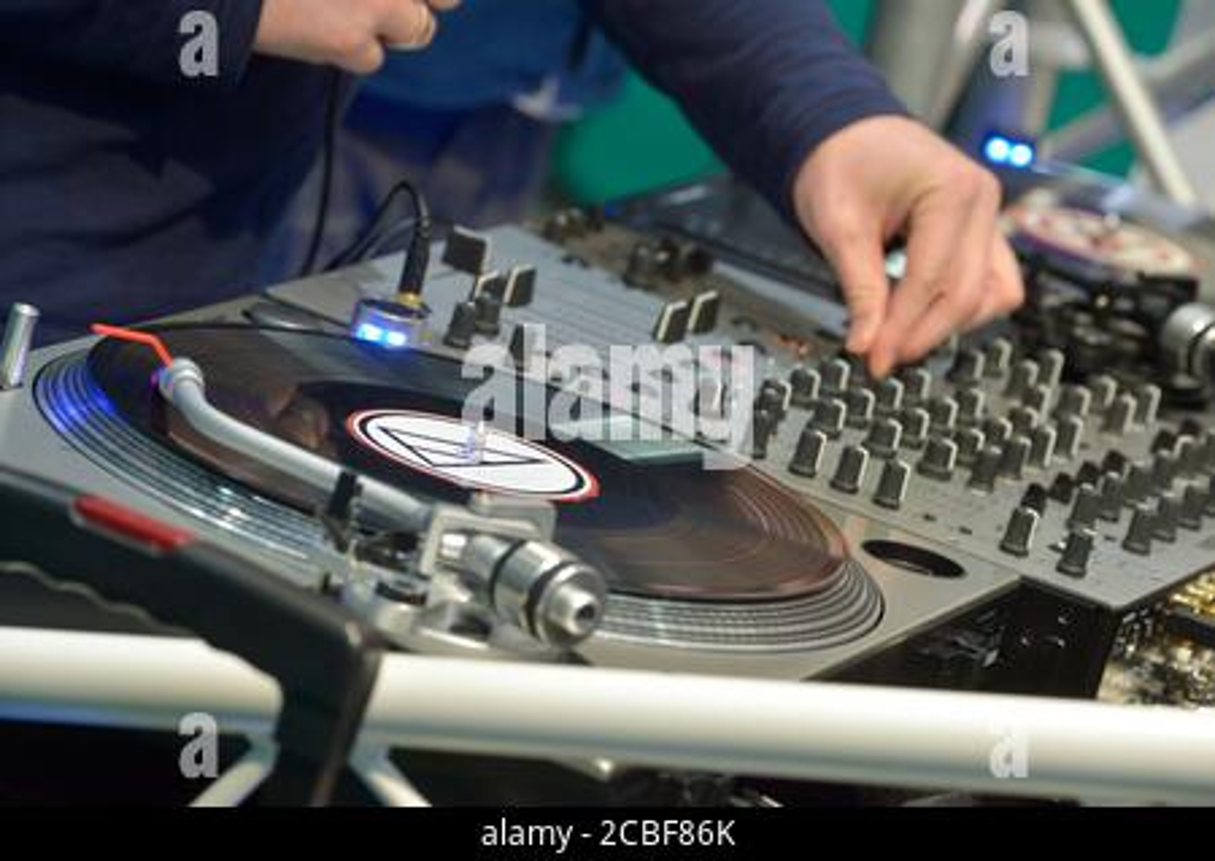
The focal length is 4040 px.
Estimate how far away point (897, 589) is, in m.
1.566
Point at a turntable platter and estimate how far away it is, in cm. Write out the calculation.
Location: (584, 481)
Endpoints: (90, 352), (876, 595)
Size in the image = √((876 - 90)² + (595 - 352)²) = 823 px
Physical size ≈ 31.3 cm
Distance from the camera = focal length · physical size / size in the image = 4040 · 31.3 / 823 = 153.6 cm
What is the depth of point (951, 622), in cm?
156.3
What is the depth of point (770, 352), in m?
1.834
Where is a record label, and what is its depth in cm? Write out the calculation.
Location: (473, 454)
Endpoints: (346, 422), (598, 489)
Size in the image = √((598 - 346)² + (489 - 422)²) = 261 px
Physical size ≈ 9.9 cm
Distance from the camera = focal length · physical size / size in the image = 4040 · 9.9 / 261 = 153.2 cm
